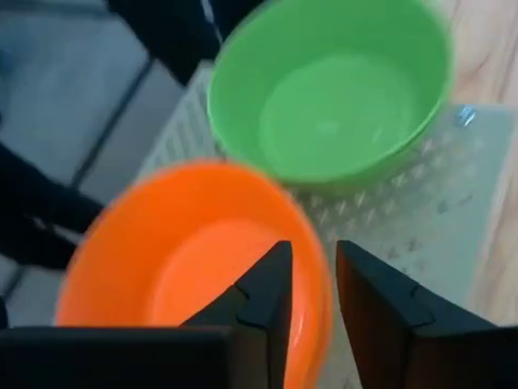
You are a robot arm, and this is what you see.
Input: Work out where to send the fingers, relative to themselves, to reach the green bowl at (x=330, y=84).
Output: Right 1.8 cm, up 4.8 cm, forward 12.6 cm.
Input: What's the along-axis gap between the gripper tips and the plain orange mini bowl at (x=185, y=232)?
Output: 6.9 cm.
Input: Should you shift left or right to be lined up with the plain orange mini bowl at (x=185, y=232)?
Output: Left.
